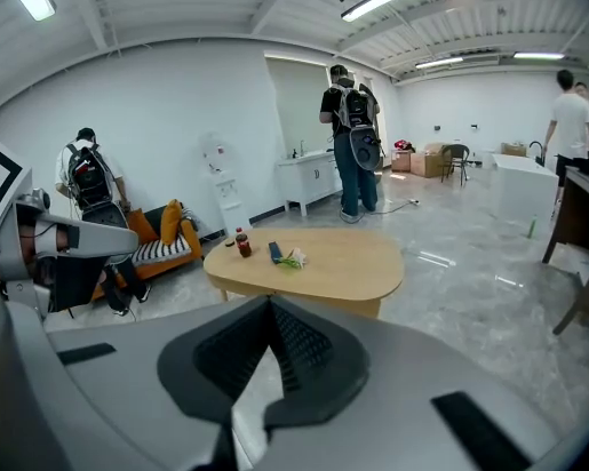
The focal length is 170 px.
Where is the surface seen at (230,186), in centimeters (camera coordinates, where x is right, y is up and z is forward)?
(-72.9, 54.9, 182.5)

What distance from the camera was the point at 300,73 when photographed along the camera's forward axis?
2264 millimetres

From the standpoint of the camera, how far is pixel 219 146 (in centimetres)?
165.3

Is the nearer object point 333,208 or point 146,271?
point 146,271

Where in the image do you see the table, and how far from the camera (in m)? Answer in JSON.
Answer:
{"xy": [333, 262], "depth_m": 0.732}

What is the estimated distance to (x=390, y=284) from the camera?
56.6 centimetres

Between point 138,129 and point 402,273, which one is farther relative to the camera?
point 138,129

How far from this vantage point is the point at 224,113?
1757 mm

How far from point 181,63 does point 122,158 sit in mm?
1385

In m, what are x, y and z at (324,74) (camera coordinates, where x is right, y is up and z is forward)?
(0.684, 3.118, 2.555)

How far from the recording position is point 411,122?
4.150 meters

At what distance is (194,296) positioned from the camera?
4.106 ft

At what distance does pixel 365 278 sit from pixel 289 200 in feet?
6.733

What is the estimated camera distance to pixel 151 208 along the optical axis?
1.614 m

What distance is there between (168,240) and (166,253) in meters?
0.115

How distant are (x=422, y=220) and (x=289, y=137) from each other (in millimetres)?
2174

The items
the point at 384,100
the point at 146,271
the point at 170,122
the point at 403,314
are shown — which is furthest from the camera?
the point at 384,100

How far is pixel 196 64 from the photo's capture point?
1.312 meters
